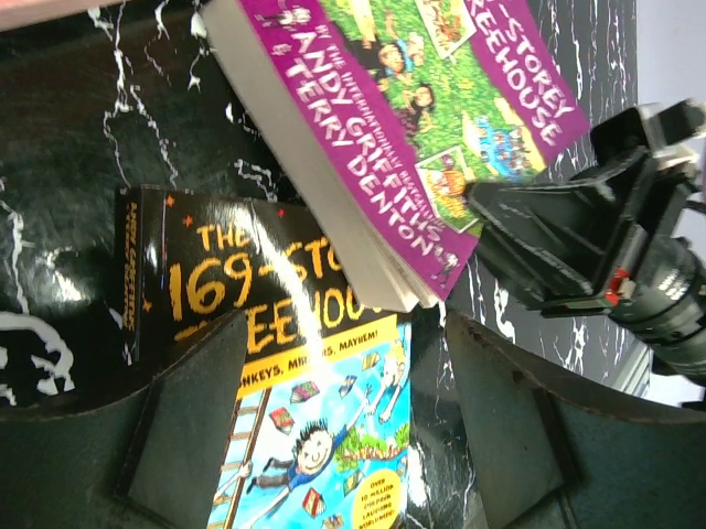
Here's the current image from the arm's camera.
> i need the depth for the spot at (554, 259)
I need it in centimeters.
22.2 cm
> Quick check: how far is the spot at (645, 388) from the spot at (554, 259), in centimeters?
60.9 cm
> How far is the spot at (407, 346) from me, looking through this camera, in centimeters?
21.5 cm
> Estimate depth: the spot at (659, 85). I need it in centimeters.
54.2 cm
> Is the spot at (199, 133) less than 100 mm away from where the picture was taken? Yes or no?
No
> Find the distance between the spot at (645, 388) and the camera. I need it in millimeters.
674 mm
